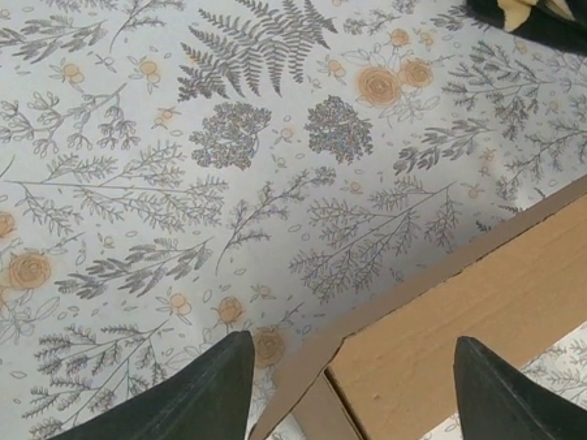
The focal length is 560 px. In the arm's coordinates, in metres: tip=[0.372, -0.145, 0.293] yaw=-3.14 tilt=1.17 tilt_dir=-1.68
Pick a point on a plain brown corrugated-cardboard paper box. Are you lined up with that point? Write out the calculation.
Plain brown corrugated-cardboard paper box: at (513, 290)
Spot straight below the gripper: (263, 401)
Error right in the picture ≈ 0.104 m
Error up in the picture ≈ 0.045 m
Picture right, in the arm's axes = (cos(yaw), sin(yaw)) = (cos(-3.14), sin(-3.14)) = (-1.000, -0.002)
Picture up, in the arm's axes = (-sin(yaw), cos(yaw)) = (0.002, -1.000)
Move = error right × picture right + error up × picture up = 0.104 × (-1.000, -0.002) + 0.045 × (0.002, -1.000) = (-0.104, -0.045) m
Target = tip + move = (0.372, -0.145) + (-0.104, -0.045) = (0.268, -0.190) m
Distance to move = √((-0.104)² + (-0.045)²) = 0.113 m
Lined up (within 0.02 m)? 0.113 ≥ 0.02, so no
